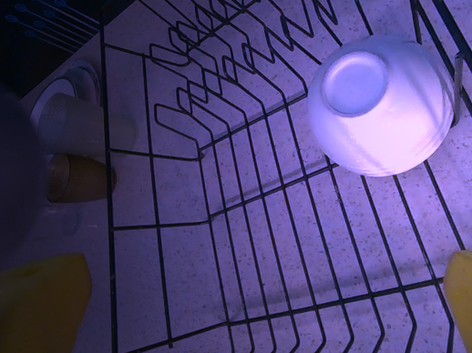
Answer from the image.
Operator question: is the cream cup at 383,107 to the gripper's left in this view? No
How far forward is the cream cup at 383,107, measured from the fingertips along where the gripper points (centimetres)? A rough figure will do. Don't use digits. Sixteen centimetres
